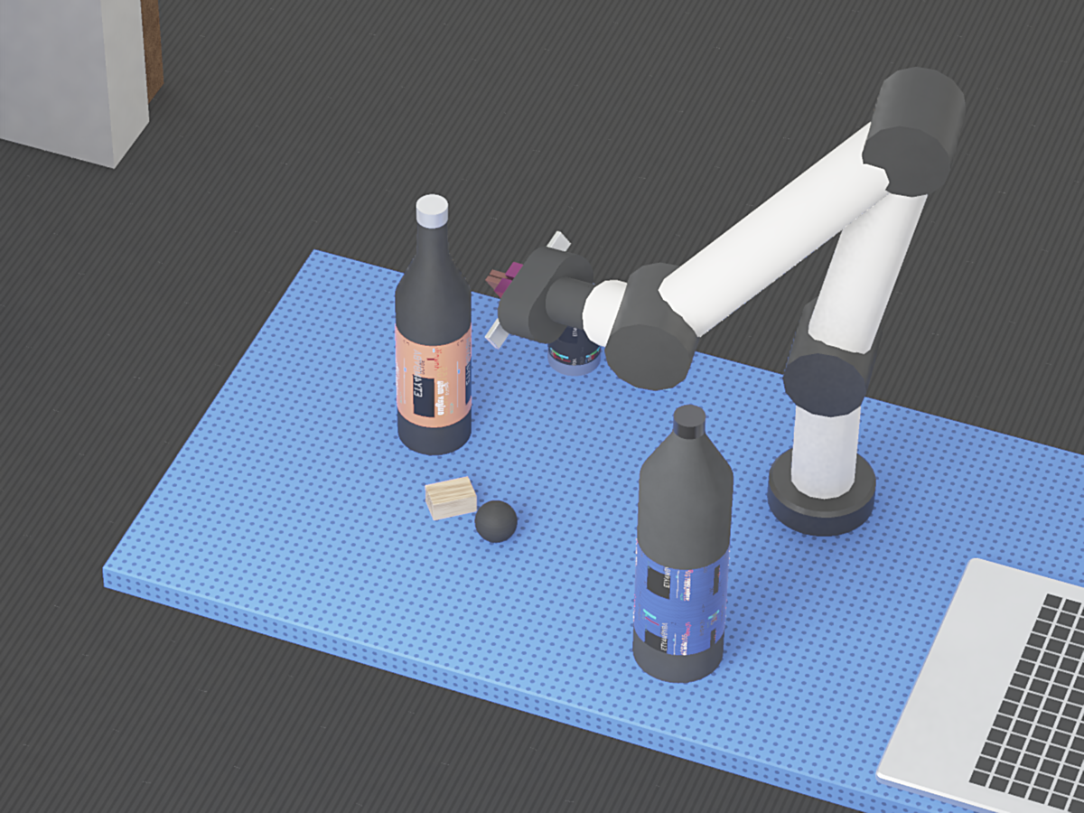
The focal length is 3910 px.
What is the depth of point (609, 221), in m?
5.63
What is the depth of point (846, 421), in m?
3.81
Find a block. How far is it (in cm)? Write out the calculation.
Position in the image: (451, 498)
Endpoints: (427, 503), (474, 493)
Size in pixels = √((474 − 427)² + (503 − 493)²) = 48 px
Actual size ≈ 4.9 cm
Distance = focal length × actual size / size in pixels = 3910 × 4.9 / 48 = 399.1 cm
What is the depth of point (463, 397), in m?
3.93
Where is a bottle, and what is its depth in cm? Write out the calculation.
Position in the image: (433, 341)
Endpoints: (395, 325), (471, 325)
Size in pixels = 471 − 395 = 76 px
Actual size ≈ 7.5 cm
Distance = focal length × actual size / size in pixels = 3910 × 7.5 / 76 = 385.9 cm
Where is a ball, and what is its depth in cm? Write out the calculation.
Position in the image: (496, 521)
Endpoints: (474, 521), (517, 521)
Size in pixels = 517 − 474 = 43 px
Actual size ≈ 4.2 cm
Distance = focal length × actual size / size in pixels = 3910 × 4.2 / 43 = 381.9 cm
